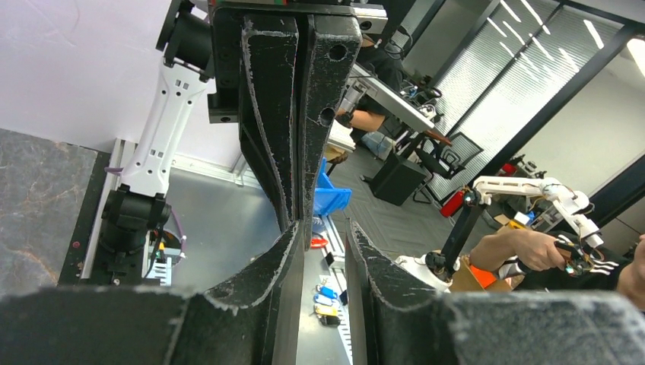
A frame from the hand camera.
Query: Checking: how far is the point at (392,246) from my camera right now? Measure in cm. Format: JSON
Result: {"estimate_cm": 273.7}
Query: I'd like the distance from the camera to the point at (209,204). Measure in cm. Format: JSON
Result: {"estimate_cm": 76.3}
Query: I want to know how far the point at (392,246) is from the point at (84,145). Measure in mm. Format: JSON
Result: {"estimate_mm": 2358}
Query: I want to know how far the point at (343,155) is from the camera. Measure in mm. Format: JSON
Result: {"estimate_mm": 1675}
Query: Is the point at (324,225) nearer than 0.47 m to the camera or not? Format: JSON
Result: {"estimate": false}
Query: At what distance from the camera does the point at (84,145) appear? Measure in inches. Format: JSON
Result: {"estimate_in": 28.9}
